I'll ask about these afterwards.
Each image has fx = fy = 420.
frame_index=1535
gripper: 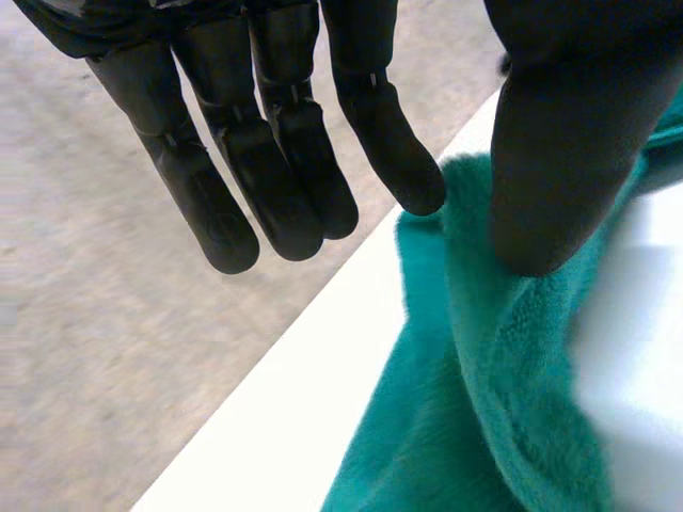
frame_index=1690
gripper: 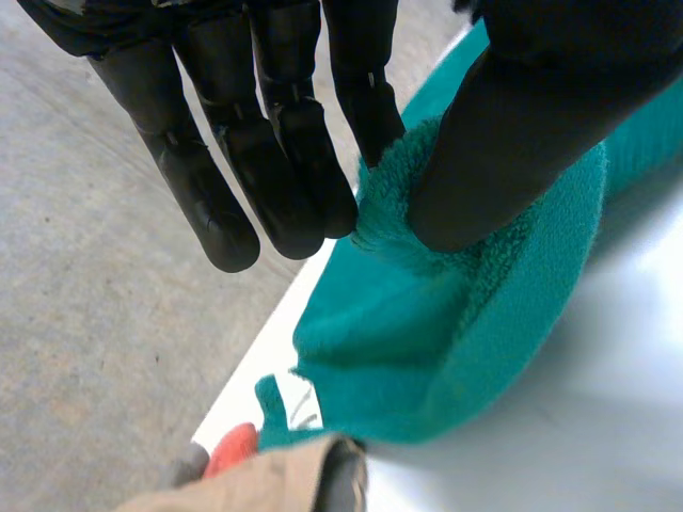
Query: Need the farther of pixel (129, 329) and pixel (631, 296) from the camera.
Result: Pixel (129, 329)
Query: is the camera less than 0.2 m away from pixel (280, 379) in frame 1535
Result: No
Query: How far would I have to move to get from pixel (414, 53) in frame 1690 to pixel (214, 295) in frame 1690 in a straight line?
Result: Approx. 0.643 m
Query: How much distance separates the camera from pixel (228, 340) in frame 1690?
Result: Approx. 0.613 m
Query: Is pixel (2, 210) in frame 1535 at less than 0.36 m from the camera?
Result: No
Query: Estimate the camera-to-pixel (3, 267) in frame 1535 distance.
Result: Approx. 0.484 m
